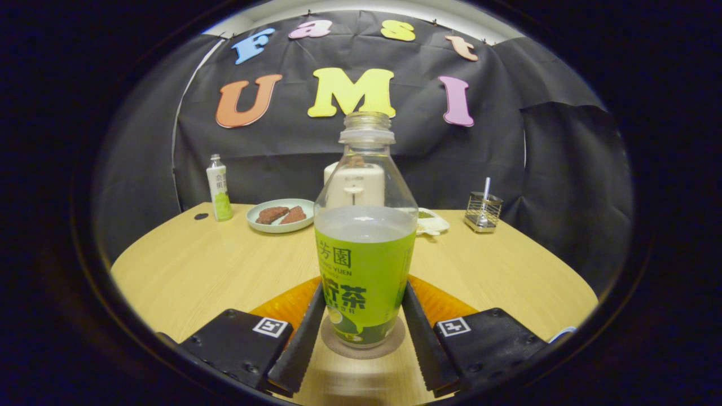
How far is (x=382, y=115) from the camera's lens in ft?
0.318

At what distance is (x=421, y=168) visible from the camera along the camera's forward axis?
0.666m

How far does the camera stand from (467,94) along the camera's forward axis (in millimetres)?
563

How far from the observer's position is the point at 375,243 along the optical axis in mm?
88

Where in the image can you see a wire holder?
[483, 211]

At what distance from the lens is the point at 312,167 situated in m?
0.623

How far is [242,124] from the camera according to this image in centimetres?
53.2

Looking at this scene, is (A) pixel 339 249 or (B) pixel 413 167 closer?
(A) pixel 339 249

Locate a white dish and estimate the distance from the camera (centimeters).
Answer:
(434,224), 41.7 centimeters

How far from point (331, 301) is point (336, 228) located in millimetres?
62

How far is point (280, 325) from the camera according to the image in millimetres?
61

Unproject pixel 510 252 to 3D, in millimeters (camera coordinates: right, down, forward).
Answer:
(318, 117, 293)

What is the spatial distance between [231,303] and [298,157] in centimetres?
57.9

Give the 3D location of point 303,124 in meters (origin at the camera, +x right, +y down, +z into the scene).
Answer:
(-0.232, -0.346, 0.578)

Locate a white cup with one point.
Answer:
[329, 170]

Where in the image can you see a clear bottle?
(365, 265)

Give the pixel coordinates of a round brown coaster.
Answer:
(338, 345)

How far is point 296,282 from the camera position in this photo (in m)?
0.231

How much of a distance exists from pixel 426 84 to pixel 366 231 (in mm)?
805

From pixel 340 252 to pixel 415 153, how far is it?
0.645m

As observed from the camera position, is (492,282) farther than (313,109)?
No

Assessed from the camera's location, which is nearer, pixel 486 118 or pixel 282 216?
pixel 282 216

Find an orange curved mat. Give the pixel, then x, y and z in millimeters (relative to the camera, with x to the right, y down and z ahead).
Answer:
[285, 304], at (-52, 72, 91)
